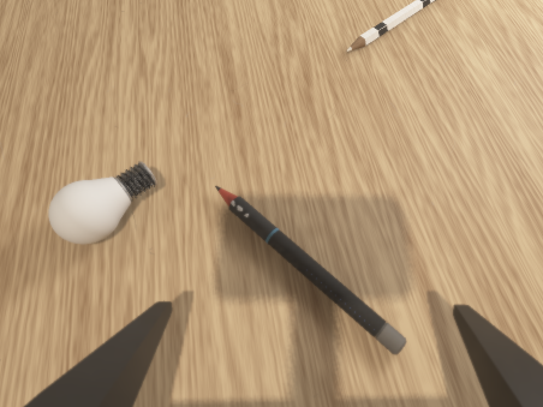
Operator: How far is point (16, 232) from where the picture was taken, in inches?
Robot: 7.7
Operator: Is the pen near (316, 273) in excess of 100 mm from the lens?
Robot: Yes
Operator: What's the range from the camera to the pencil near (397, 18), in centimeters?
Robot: 26.9
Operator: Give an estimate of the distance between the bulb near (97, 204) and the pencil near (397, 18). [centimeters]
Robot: 22.3
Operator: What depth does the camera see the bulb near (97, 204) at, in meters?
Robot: 0.175
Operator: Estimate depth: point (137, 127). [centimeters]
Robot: 22.5
